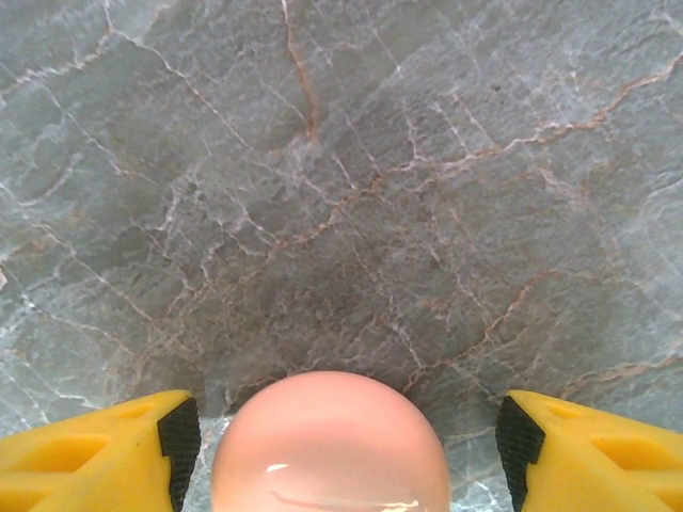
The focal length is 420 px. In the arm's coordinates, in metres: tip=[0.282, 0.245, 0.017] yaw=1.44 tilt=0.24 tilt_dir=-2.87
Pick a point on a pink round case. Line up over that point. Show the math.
Pink round case: at (331, 452)
Where the gripper would land: (347, 409)
Offset right in the image ~ -0.002 m
Offset up in the image ~ 0.004 m
Image right, in the arm's axes = (cos(yaw), sin(yaw)) = (cos(1.44), sin(1.44)) = (0.130, 0.991)
Image up, in the arm's axes = (-sin(yaw), cos(yaw)) = (-0.991, 0.130)
Move = offset right * image right + offset up * image up = -0.002 * (0.130, 0.991) + 0.004 * (-0.991, 0.130) = (-0.004, -0.001) m
Target = tip + move = (0.282, 0.245) + (-0.004, -0.001) = (0.278, 0.244) m
Length of the move = sqrt((-0.004)**2 + (-0.001)**2) = 0.004 m
Lined up already (within 0.02 m)? 0.004 < 0.02, so yes
